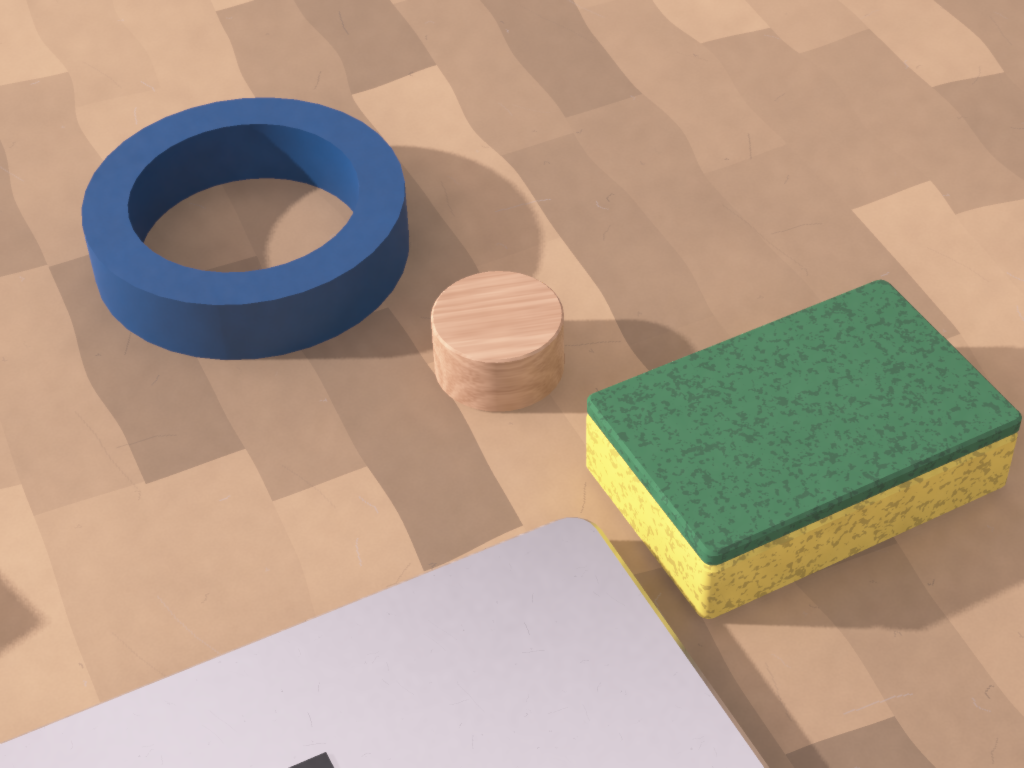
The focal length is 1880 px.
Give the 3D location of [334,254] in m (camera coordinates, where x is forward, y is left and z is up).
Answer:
(0.595, 0.056, 0.041)

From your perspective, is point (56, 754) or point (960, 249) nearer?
point (56, 754)

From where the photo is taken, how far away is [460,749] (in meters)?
0.479

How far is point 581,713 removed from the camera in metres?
0.486

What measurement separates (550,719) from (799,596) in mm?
86

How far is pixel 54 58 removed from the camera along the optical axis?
71.4cm

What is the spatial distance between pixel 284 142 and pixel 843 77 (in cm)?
20.9

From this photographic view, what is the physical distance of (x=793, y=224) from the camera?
0.637 metres

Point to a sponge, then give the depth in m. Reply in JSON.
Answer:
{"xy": [798, 445], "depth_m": 0.525}

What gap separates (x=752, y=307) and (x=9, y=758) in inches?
10.70

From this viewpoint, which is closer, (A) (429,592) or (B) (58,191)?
(A) (429,592)

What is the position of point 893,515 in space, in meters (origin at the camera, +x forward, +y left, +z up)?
(0.530, -0.108, -0.037)

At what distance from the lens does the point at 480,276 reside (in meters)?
0.589

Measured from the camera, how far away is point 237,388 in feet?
1.930

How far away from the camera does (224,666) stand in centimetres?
49.9

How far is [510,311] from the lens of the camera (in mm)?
577

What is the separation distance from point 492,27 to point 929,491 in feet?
0.931

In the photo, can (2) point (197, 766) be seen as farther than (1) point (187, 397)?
No
